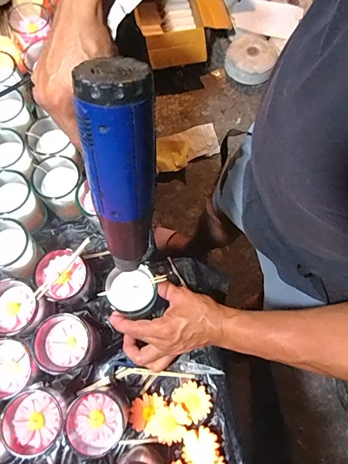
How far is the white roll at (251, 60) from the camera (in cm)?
161.0
